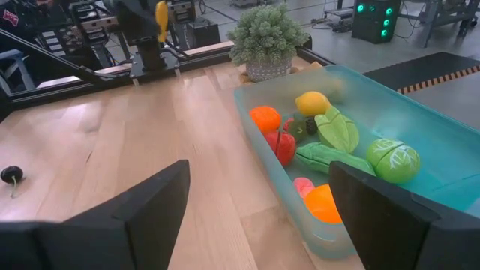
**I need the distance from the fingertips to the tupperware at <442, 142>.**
around 26.3 cm

